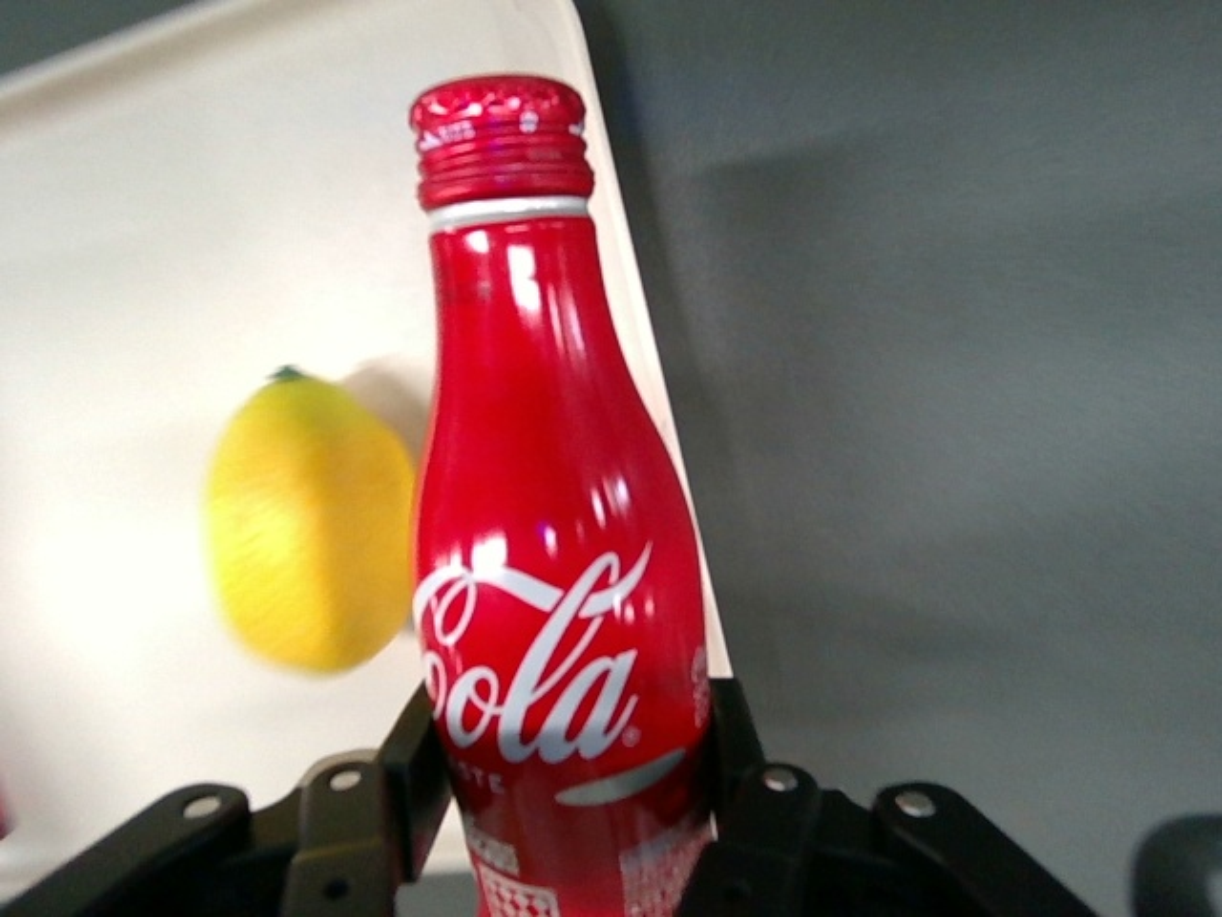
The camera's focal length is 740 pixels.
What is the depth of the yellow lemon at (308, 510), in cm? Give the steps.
Physical size ≈ 7.5 cm
Edges: (306, 667), (311, 376)
Size in the image = sqrt((311 - 306)^2 + (667 - 376)^2) = 291 px
Depth = focal length * physical size / size in the image = 740 * 7.5 / 291 = 19.1 cm
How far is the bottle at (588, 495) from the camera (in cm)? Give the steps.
Physical size ≈ 4.4 cm
Edges: (419, 507), (680, 489)
Size in the image = sqrt((680 - 419)^2 + (507 - 489)^2) = 262 px
Depth = focal length * physical size / size in the image = 740 * 4.4 / 262 = 12.4 cm
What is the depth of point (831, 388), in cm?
20.3
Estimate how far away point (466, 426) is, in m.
0.117
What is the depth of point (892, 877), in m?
0.093
